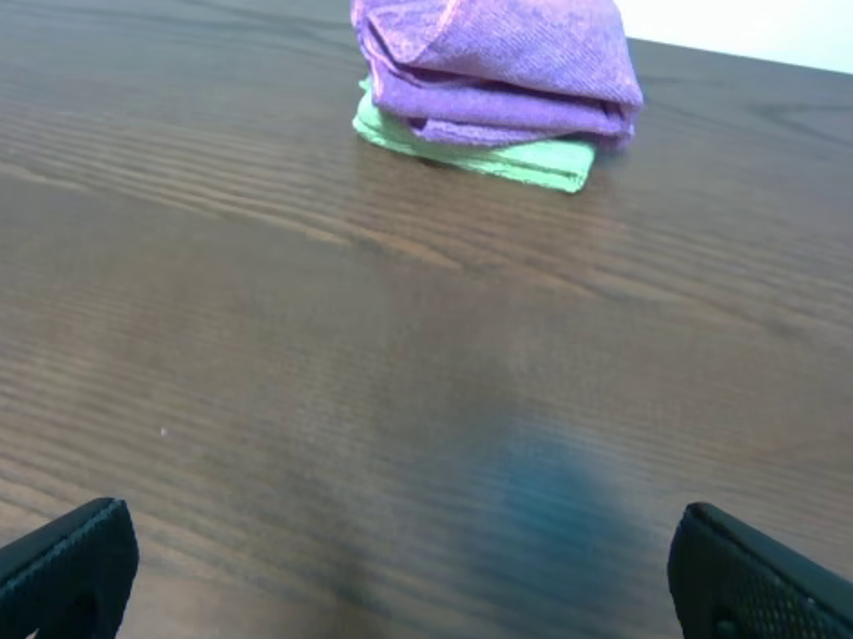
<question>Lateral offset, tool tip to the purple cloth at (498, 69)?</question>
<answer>2.1 in right</answer>
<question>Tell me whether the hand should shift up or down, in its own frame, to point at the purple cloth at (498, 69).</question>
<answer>up</answer>
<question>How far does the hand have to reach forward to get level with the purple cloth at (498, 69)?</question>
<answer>approx. 10.2 in</answer>
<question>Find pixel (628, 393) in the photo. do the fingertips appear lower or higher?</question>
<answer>lower</answer>
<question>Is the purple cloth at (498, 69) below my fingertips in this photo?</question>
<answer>no</answer>
